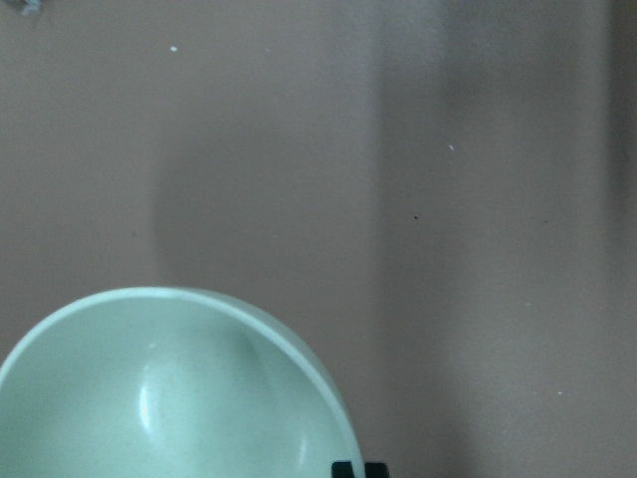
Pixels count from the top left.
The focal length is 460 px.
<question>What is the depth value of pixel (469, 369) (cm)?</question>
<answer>26.6</answer>
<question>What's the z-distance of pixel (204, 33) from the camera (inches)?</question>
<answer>11.3</answer>
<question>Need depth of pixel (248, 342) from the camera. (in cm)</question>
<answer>21.2</answer>
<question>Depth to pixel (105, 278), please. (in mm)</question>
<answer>312</answer>
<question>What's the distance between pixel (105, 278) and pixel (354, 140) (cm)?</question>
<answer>19.1</answer>
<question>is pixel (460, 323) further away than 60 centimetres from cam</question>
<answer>no</answer>
